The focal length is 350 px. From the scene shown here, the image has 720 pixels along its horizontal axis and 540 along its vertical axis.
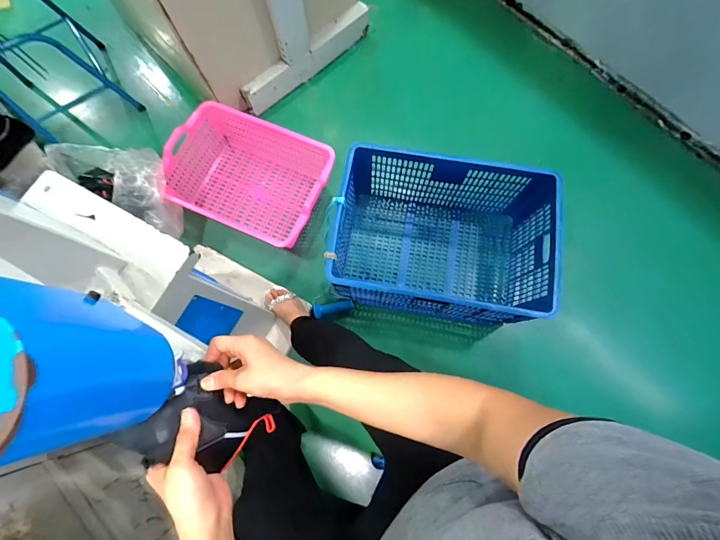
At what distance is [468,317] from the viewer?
3.529 ft

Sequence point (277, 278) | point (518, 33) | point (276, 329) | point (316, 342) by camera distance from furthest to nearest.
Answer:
point (518, 33), point (277, 278), point (276, 329), point (316, 342)

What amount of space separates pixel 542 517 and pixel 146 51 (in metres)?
1.767

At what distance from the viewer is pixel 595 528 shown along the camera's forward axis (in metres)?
0.199

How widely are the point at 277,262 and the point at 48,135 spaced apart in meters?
0.886

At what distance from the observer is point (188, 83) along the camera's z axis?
51.39 inches

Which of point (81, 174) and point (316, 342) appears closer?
point (316, 342)

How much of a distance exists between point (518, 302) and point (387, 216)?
0.493 metres

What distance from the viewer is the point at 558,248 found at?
0.836 m

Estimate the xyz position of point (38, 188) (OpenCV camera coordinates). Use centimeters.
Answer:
(-49.0, -12.4, 53.5)

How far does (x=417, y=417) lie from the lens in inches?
14.06

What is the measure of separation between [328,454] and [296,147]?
39.56 inches

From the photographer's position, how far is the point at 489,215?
1132mm

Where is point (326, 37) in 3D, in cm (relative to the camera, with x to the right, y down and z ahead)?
(-11.9, -83.0, 125.1)

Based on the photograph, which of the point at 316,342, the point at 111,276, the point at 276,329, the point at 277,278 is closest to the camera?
the point at 111,276

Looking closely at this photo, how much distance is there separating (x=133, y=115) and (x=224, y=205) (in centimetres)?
52.2

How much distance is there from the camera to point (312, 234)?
117.5cm

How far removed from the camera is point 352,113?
1500 millimetres

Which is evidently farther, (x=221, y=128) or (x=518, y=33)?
(x=518, y=33)

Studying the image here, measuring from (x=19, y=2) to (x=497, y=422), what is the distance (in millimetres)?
2140

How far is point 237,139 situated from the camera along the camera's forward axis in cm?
123.0

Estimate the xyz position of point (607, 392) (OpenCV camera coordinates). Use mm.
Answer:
(860, 426, 1216)

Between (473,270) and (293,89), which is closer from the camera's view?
(473,270)
